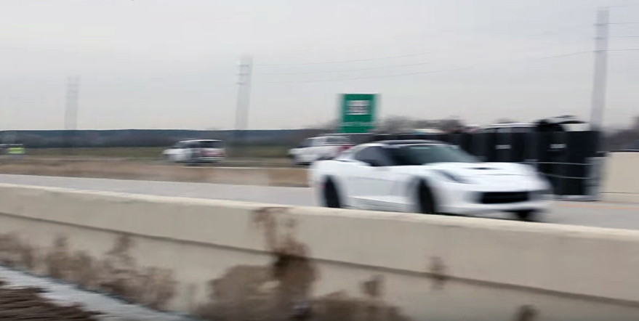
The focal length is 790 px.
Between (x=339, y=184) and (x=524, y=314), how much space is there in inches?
389

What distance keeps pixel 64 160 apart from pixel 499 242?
37.0m

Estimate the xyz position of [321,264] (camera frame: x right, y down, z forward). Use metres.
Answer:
(0.01, 0.68, 5.12)

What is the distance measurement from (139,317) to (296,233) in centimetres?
162

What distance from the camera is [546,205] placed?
1212 centimetres

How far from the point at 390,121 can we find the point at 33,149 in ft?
62.6

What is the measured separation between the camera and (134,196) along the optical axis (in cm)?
687

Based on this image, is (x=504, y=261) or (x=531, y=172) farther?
(x=531, y=172)

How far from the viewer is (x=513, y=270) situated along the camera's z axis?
4023 millimetres

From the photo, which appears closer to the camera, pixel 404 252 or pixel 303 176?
pixel 404 252

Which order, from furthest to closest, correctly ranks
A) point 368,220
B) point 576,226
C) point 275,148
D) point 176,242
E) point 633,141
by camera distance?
1. point 275,148
2. point 633,141
3. point 176,242
4. point 368,220
5. point 576,226

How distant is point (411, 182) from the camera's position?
1195 centimetres

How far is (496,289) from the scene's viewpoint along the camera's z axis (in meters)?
4.09

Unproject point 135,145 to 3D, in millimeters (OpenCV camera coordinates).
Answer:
(-8039, -651, 34438)

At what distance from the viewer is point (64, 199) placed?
7.68 metres

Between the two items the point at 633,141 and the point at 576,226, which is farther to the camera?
the point at 633,141

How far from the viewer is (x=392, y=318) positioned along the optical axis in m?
4.62

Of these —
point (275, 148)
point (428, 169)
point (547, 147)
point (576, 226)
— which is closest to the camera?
point (576, 226)

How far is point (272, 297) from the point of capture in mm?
5438

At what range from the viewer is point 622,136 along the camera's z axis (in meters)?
30.0

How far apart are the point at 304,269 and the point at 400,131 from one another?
27510 mm

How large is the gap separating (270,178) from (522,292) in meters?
24.2

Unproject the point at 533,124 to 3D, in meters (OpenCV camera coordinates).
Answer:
(5.72, -0.96, 21.03)
